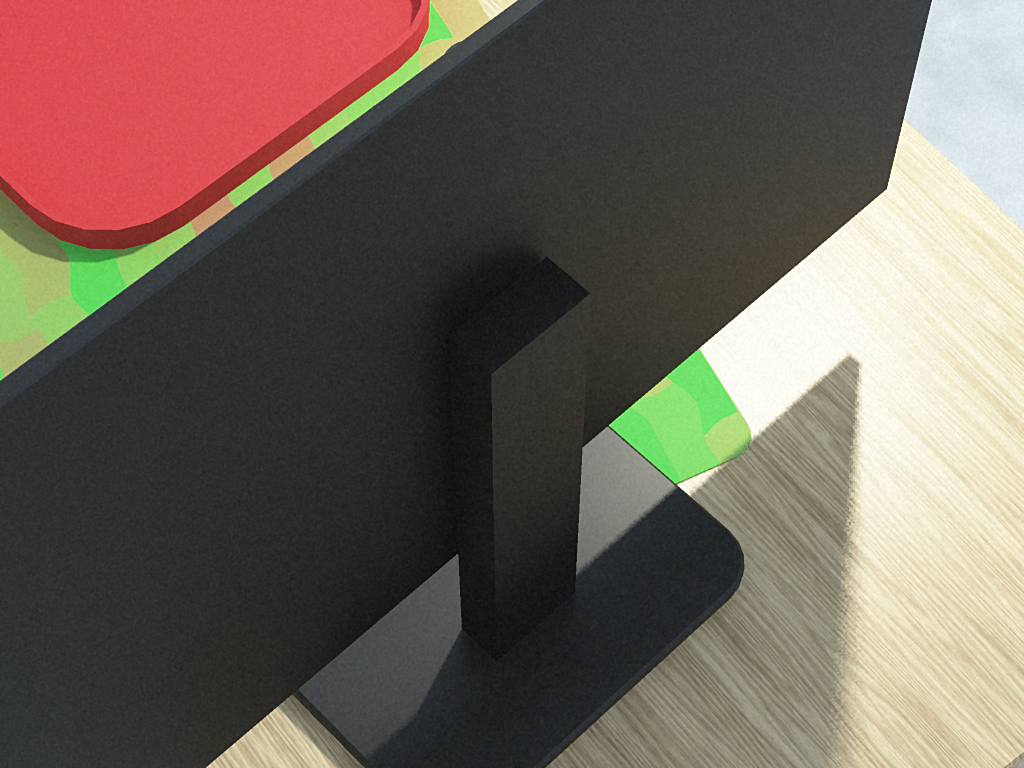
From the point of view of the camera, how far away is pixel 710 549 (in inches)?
44.58

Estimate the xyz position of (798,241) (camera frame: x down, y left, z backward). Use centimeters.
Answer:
(-7.1, -14.3, -110.8)

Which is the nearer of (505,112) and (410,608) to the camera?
(505,112)

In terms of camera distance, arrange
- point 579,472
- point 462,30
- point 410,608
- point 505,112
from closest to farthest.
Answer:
point 505,112 < point 579,472 < point 410,608 < point 462,30

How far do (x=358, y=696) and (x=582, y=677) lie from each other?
111 mm

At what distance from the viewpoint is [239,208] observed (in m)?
0.722

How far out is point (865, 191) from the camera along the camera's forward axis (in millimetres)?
1133

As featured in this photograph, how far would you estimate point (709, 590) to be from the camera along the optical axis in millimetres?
1120

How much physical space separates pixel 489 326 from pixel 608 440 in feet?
0.969

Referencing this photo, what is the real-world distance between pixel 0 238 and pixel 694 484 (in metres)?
0.414

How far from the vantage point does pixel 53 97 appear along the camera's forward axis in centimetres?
129.6

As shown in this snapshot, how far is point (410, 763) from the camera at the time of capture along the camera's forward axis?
1072 millimetres

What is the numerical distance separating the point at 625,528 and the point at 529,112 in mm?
374

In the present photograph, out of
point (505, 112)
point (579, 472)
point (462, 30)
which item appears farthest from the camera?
point (462, 30)

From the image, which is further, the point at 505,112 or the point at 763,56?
the point at 763,56

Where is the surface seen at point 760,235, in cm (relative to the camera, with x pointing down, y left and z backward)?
(-7.1, -11.9, -106.4)

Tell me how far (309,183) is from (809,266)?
55.7 cm

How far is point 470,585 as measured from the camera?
1.055m

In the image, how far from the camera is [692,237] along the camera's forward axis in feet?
3.292

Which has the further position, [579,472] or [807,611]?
[807,611]

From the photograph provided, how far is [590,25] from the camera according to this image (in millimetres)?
803

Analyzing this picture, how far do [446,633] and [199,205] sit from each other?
0.301m

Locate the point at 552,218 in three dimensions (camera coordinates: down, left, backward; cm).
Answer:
(-6.6, -1.6, -88.4)
